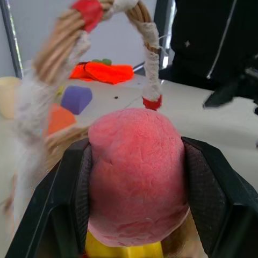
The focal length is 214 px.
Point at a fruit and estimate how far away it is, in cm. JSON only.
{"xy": [135, 174], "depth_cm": 7.7}
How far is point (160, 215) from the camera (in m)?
0.083
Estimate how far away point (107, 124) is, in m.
0.094
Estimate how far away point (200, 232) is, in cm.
7.3
